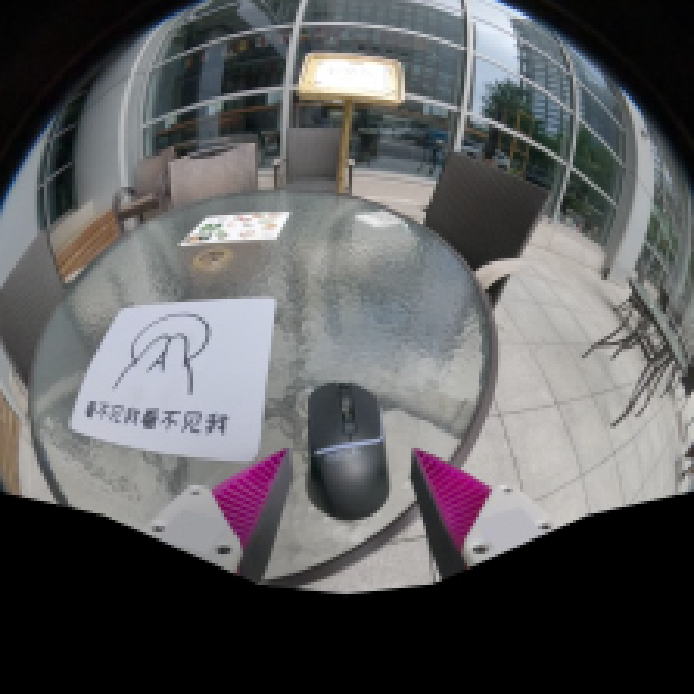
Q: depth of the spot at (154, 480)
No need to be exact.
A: The depth is 7 in.
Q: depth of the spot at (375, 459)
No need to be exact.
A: The depth is 7 in.
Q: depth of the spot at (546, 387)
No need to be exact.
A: The depth is 49 in.
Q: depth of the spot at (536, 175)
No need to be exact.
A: The depth is 89 in.
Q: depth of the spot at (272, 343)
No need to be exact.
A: The depth is 11 in.
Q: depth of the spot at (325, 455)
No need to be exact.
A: The depth is 7 in.
